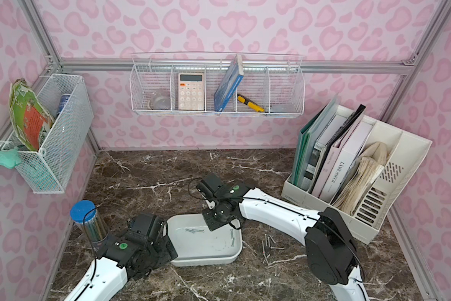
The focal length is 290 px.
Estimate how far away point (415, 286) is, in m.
0.86
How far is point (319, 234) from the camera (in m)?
0.53
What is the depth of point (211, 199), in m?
0.76
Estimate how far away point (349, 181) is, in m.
0.91
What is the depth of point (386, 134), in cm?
91.7
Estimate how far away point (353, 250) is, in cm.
57.5
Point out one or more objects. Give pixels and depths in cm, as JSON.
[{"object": "blue book", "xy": [231, 80], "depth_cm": 89.5}, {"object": "green folder", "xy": [308, 133], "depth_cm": 82.9}, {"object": "clear tape roll", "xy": [159, 101], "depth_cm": 96.6}, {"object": "yellow utility knife", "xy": [252, 104], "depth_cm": 99.4}, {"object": "white calculator", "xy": [190, 85], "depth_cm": 97.0}, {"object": "black binder", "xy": [316, 163], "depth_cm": 88.9}]
